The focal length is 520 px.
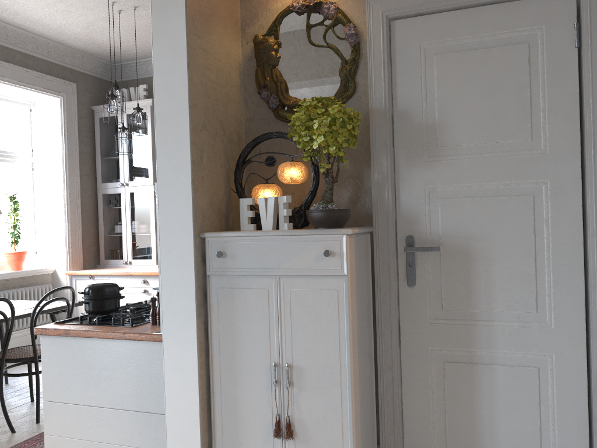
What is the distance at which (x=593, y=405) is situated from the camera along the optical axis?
2.03m

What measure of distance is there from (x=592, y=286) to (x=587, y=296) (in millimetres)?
91

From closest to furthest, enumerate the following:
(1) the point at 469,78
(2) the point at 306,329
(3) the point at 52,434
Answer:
(2) the point at 306,329, (1) the point at 469,78, (3) the point at 52,434

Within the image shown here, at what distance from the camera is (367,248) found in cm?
223

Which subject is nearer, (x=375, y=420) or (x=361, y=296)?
(x=361, y=296)

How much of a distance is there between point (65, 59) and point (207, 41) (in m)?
4.34

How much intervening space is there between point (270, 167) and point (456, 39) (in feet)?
3.35

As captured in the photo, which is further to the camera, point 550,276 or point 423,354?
point 423,354

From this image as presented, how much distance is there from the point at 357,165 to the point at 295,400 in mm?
1056

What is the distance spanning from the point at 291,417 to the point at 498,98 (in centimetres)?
155

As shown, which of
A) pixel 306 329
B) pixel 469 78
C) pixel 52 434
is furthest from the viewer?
pixel 52 434

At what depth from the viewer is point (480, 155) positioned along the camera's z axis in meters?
2.17

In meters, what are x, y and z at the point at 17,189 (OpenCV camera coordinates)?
(-5.66, -0.64, 9.63)

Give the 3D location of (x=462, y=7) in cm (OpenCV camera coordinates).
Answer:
(60, -92, 219)

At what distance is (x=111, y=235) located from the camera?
19.9ft

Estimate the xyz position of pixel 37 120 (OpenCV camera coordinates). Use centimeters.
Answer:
(-319, -117, 582)

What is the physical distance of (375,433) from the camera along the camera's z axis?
227 cm

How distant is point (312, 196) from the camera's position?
7.45ft

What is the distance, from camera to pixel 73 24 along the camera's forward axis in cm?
500

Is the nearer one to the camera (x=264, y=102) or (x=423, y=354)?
(x=423, y=354)

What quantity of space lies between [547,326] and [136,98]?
5.36 metres

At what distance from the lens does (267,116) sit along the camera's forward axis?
8.27 feet

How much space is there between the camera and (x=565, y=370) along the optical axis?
81.9 inches
